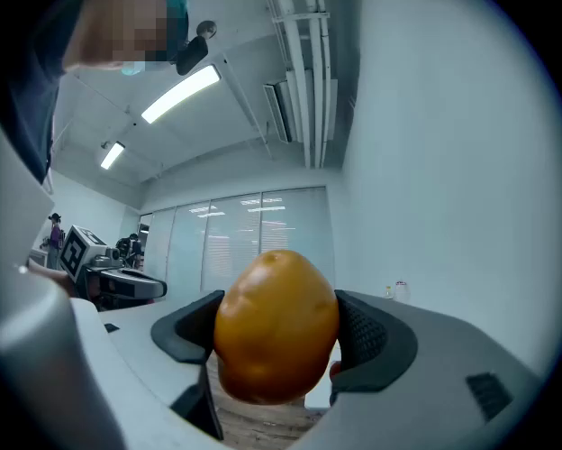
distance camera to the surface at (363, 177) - 133 centimetres.
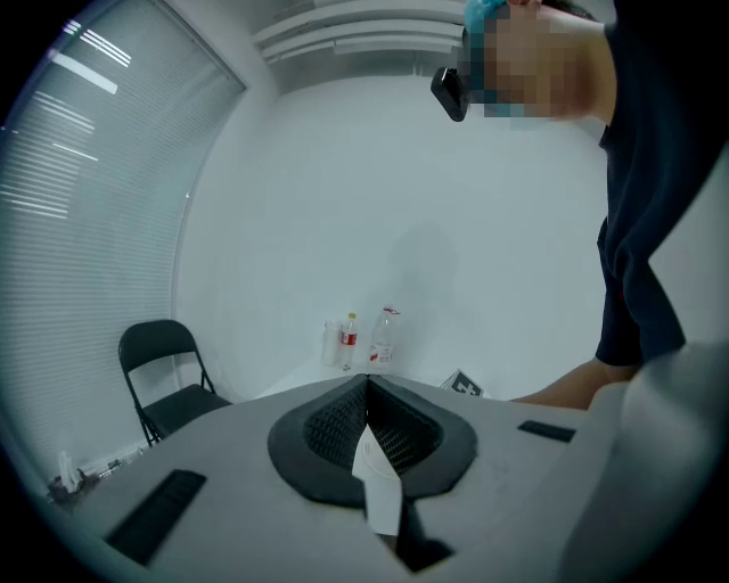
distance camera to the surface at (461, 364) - 67 centimetres.
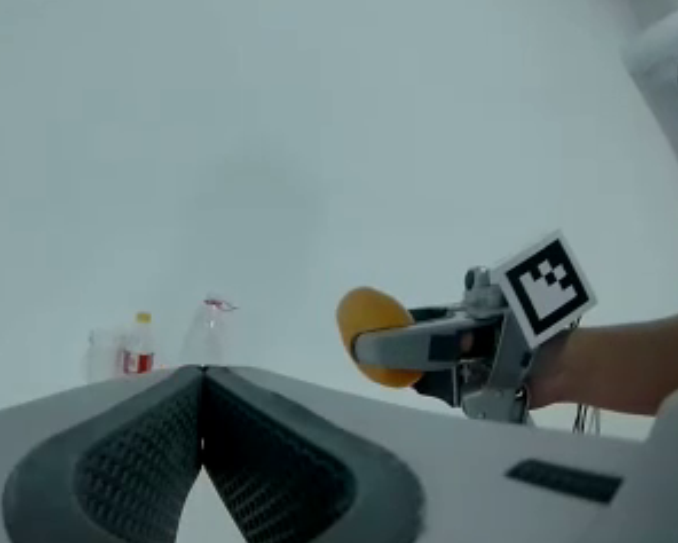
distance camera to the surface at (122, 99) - 65 centimetres.
